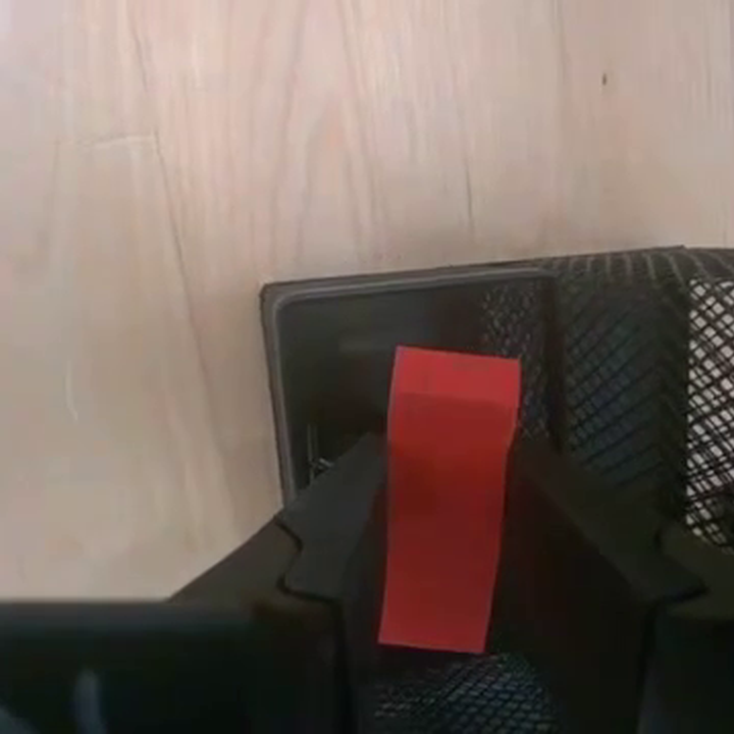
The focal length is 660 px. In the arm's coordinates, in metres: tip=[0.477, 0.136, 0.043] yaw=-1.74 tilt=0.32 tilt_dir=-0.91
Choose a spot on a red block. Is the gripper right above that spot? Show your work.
Red block: at (427, 527)
Spot straight below the gripper: (435, 478)
Offset right in the picture ≈ -0.003 m
Offset up in the picture ≈ -0.006 m
Picture right, in the arm's axes = (cos(yaw), sin(yaw)) = (cos(-1.74), sin(-1.74)) = (-0.168, -0.986)
Picture up, in the arm's axes = (-sin(yaw), cos(yaw)) = (0.986, -0.168)
Move = offset right · picture right + offset up · picture up = -0.003 · (-0.168, -0.986) + (-0.006) · (0.986, -0.168) = (-0.005, 0.004) m
Goal = tip + move = (0.477, 0.136) + (-0.005, 0.004) = (0.472, 0.140) m
Distance to move = √((-0.005)² + 0.004²) = 0.006 m
Lined up (within 0.02 m)? 0.006 < 0.02, so yes
